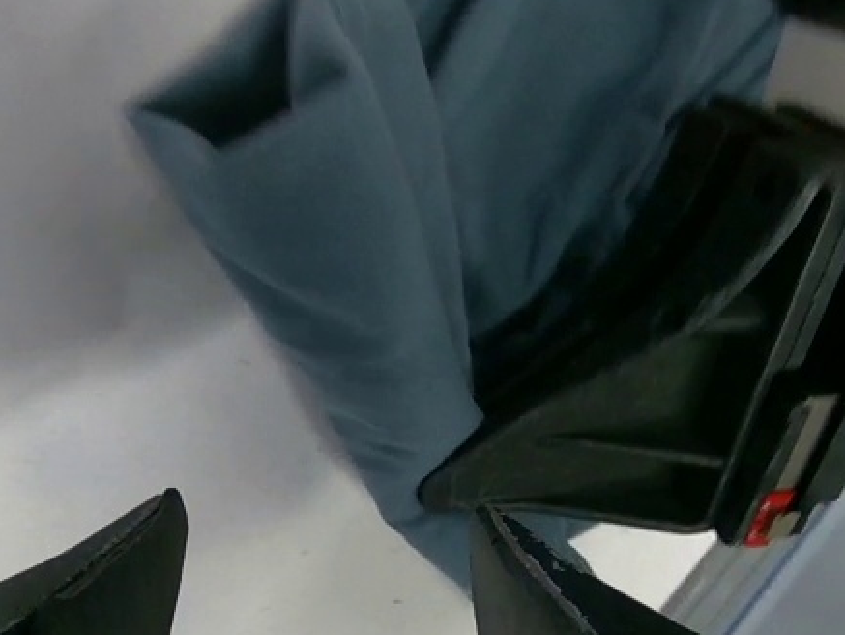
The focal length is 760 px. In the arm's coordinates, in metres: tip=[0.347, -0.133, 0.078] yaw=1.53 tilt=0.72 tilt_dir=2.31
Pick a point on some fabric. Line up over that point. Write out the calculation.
Fabric: at (412, 134)
Going straight down, the gripper lands at: (197, 404)
Gap right in the image ≈ 0.039 m
Gap up in the image ≈ 0.069 m
Image right, in the arm's axes = (cos(yaw), sin(yaw)) = (cos(1.53), sin(1.53)) = (0.041, 0.999)
Image up, in the arm's axes = (-sin(yaw), cos(yaw)) = (-0.999, 0.041)
Move = gap right × image right + gap up × image up = 0.039 × (0.041, 0.999) + 0.069 × (-0.999, 0.041) = (-0.067, 0.042) m
Target = tip + move = (0.347, -0.133) + (-0.067, 0.042) = (0.280, -0.091) m
Length of the move = √((-0.067)² + 0.042²) = 0.079 m
Already lined up (within 0.02 m)? 0.079 ≥ 0.02, so no
